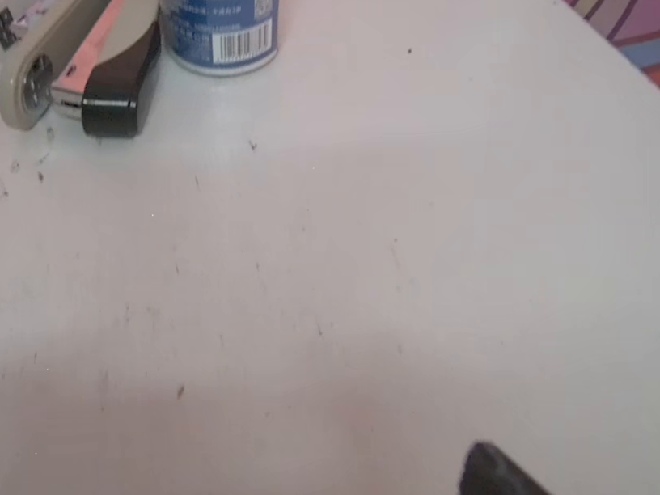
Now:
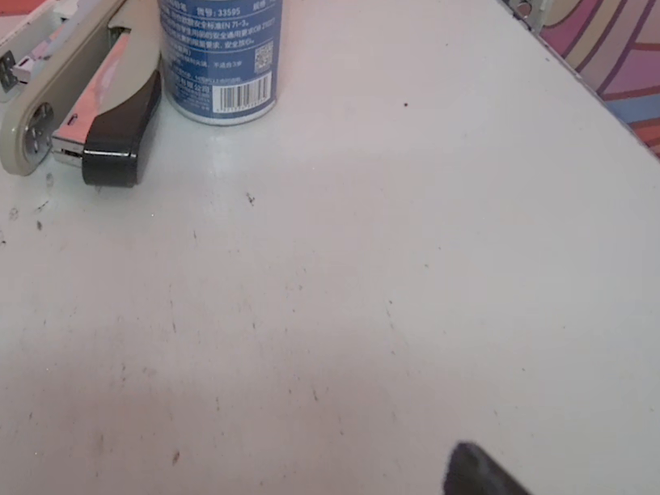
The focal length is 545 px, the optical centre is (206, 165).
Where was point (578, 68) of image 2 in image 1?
[588, 15]
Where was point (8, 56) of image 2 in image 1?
[5, 13]
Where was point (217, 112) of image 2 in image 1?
[217, 61]
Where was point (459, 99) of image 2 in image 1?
[465, 43]
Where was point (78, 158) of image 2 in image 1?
[78, 109]
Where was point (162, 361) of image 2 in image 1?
[167, 301]
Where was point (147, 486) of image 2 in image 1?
[153, 418]
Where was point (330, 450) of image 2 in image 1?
[336, 381]
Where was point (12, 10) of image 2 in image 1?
out of view
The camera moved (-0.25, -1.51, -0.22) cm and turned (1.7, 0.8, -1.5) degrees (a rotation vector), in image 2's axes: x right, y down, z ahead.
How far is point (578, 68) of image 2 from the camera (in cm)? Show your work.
Match in image 1: (588, 15)
Lens distortion: small, but non-square pixels can throw off triangulation
Depth by eye: about 41.4 cm
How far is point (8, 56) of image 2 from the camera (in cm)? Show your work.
Match in image 1: (5, 13)
Lens distortion: small, but non-square pixels can throw off triangulation
Depth by eye: about 30.1 cm
